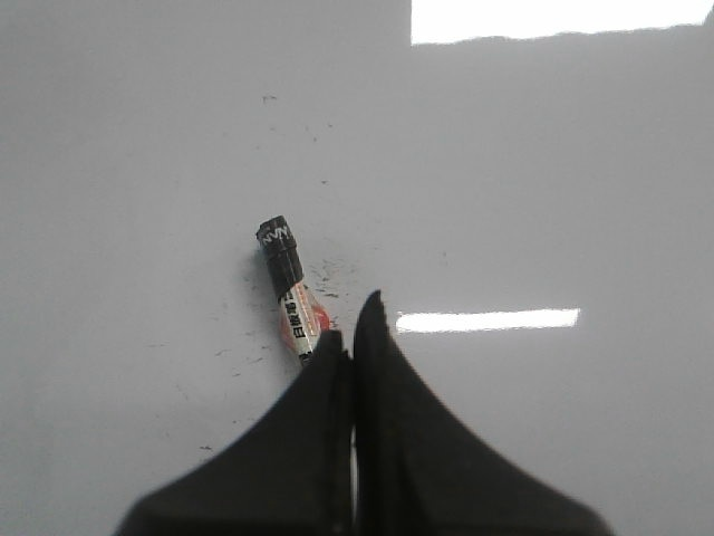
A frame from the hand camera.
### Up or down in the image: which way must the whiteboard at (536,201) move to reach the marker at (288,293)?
down

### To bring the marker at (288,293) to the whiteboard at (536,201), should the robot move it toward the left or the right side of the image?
right

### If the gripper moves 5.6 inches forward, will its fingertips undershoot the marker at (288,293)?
yes

